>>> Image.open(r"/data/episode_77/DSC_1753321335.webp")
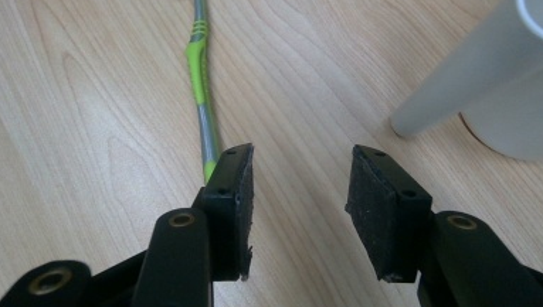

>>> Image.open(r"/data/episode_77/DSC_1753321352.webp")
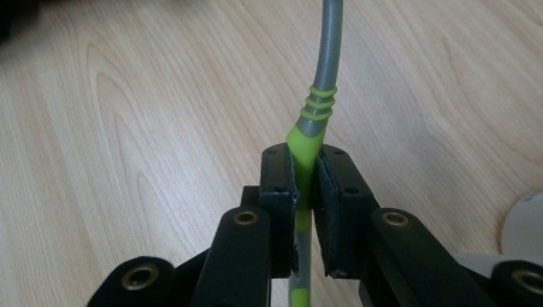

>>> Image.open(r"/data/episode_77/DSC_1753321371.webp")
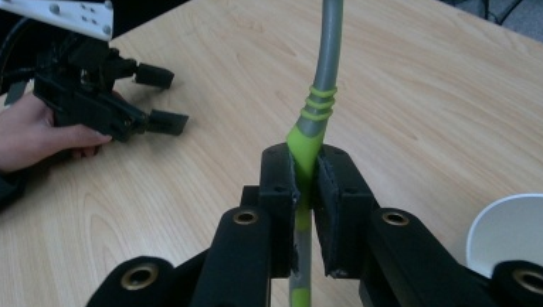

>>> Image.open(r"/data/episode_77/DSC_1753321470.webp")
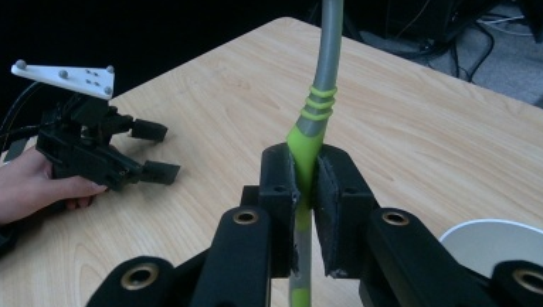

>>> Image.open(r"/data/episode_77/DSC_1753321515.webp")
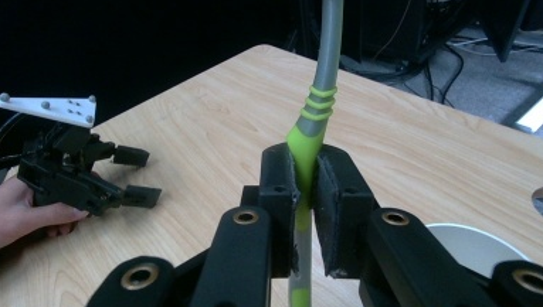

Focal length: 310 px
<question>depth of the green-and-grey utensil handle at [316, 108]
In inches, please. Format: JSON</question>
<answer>{"answer_in": 3.5}</answer>
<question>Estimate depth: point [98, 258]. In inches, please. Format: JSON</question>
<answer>{"answer_in": 12.4}</answer>
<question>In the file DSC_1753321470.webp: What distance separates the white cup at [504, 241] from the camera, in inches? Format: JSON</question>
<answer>{"answer_in": 6.6}</answer>
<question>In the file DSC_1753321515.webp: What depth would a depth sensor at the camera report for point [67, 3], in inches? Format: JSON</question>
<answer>{"answer_in": 31.2}</answer>
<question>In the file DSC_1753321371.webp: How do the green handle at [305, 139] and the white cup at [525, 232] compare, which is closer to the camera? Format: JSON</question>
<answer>{"answer": "green handle"}</answer>
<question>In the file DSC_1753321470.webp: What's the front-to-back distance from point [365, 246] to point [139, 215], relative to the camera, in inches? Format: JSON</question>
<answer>{"answer_in": 9.7}</answer>
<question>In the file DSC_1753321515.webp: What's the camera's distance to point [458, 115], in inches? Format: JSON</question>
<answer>{"answer_in": 15.4}</answer>
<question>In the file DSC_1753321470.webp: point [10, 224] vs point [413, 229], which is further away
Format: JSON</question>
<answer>{"answer": "point [10, 224]"}</answer>
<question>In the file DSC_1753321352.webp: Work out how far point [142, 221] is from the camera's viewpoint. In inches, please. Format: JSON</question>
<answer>{"answer_in": 7.8}</answer>
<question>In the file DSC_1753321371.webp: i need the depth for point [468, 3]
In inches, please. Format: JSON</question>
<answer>{"answer_in": 52.8}</answer>
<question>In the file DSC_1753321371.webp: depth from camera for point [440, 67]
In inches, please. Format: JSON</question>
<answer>{"answer_in": 13.0}</answer>
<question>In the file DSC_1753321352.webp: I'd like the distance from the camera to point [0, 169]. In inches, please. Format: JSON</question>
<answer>{"answer_in": 8.7}</answer>
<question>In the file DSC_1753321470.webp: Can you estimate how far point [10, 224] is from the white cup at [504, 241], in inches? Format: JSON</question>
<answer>{"answer_in": 16.7}</answer>
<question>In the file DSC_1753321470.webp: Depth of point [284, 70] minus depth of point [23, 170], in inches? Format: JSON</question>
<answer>{"answer_in": 7.1}</answer>
